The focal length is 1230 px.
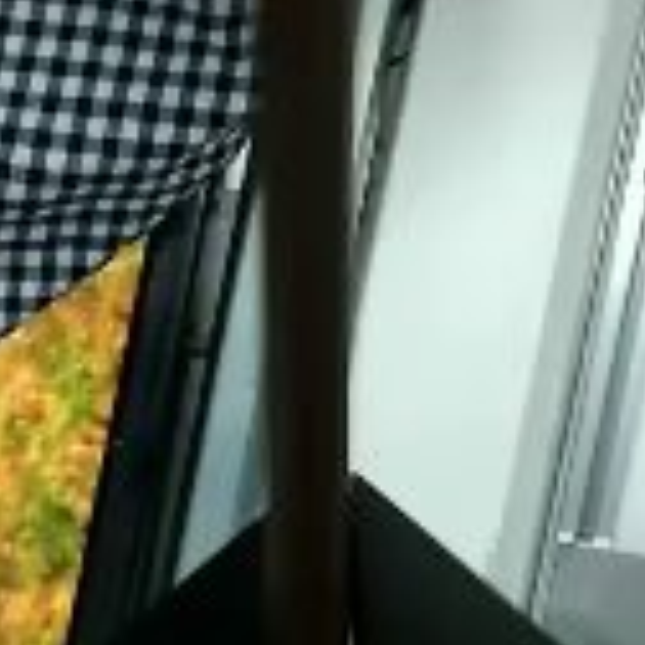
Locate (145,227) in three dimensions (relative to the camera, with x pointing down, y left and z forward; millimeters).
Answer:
(-30, 55, 385)

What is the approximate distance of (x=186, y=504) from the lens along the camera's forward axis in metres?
0.397

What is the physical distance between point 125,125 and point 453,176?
0.352 feet

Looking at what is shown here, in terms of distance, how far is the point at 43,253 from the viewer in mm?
379

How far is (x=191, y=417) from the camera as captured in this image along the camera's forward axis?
0.394 metres

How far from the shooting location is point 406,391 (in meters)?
0.406

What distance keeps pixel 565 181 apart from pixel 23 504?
0.674 ft

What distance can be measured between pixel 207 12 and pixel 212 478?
14.7cm

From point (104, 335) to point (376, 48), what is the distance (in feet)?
0.416

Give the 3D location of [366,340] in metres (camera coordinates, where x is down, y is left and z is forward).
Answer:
(0.006, -0.014, 0.403)

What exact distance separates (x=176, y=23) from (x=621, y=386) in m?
0.185

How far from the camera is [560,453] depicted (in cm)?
41.2

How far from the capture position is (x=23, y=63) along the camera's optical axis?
0.375 meters

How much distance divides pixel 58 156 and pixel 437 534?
17.4 centimetres

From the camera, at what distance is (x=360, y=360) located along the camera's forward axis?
40.3 cm

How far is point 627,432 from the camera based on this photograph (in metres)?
0.409

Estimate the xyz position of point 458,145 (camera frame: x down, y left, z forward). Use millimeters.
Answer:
(-58, -44, 405)

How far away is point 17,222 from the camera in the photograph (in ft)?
1.235
